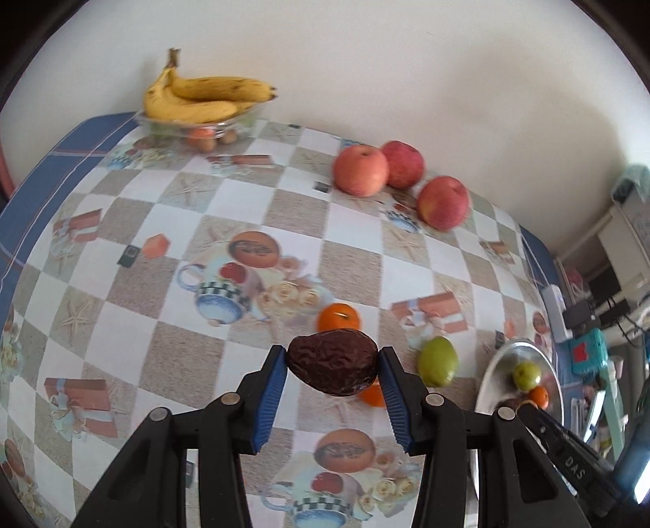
> which one is more distant the dark wrinkled fruit at x=332, y=368 or pixel x=456, y=110
pixel x=456, y=110
> What depth does the camera see pixel x=254, y=111 at? Use mm. Digits only.
279
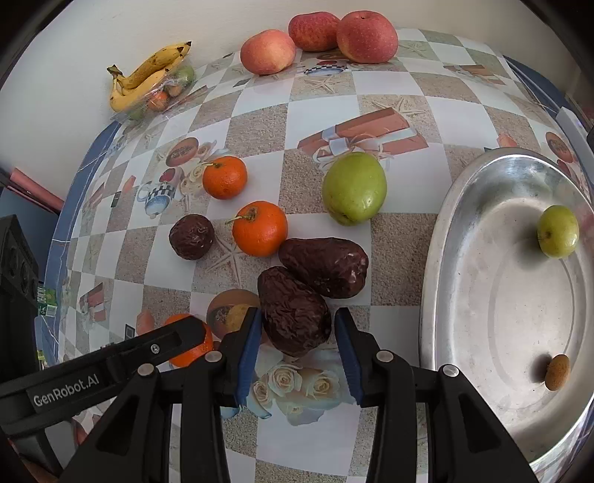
> which one is more distant pixel x=126, y=354 or the steel tray at x=463, y=230
steel tray at x=463, y=230
> What depth does the camera see the wrinkled dark avocado at x=294, y=312 at? Use mm. Digits only.
107
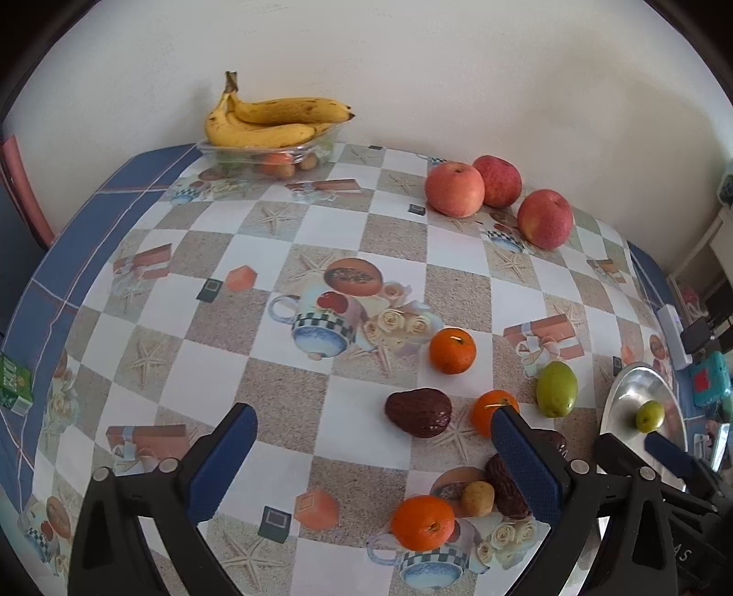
> which one is more distant the small tan fruit at x=478, y=499 or pixel x=432, y=177
pixel x=432, y=177
> What depth does the camera see pixel x=587, y=165 at? Use mm. Digits only.
314
